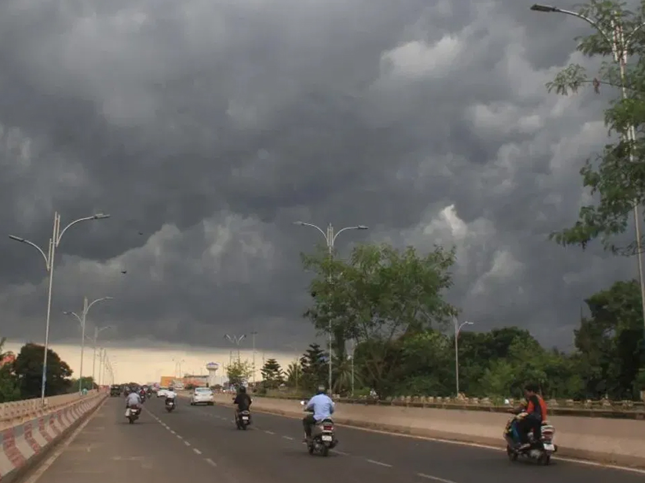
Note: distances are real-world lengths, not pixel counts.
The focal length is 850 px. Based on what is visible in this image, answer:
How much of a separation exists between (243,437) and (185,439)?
221 cm

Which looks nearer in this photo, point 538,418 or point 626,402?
point 538,418

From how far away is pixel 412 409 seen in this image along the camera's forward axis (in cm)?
3231

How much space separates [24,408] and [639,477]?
1240 inches

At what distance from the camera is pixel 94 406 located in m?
71.7

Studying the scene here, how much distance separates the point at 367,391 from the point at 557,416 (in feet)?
155

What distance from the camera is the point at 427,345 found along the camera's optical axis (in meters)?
67.4

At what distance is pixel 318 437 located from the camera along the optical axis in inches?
843

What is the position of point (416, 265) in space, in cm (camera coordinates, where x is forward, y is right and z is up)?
(4341, 476, -121)

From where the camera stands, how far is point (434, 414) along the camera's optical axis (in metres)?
29.9

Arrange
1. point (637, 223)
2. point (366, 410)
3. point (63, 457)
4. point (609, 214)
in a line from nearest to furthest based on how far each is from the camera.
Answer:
1. point (609, 214)
2. point (63, 457)
3. point (637, 223)
4. point (366, 410)

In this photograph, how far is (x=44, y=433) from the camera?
23.3m

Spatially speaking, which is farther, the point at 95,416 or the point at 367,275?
the point at 95,416

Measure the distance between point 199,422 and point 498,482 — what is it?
30.4m

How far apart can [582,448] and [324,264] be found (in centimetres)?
2569

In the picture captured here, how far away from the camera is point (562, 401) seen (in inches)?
3017

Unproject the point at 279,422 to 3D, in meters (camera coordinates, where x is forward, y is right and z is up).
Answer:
(45.16, -2.26, -9.59)

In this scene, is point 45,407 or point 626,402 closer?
point 45,407

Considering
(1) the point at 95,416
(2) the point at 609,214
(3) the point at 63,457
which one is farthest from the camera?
(1) the point at 95,416

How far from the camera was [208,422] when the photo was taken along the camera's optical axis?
44.6 m

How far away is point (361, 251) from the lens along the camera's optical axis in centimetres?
4435

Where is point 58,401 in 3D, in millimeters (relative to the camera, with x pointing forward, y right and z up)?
(58312, -18275, -11083)

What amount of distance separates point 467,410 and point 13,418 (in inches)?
739
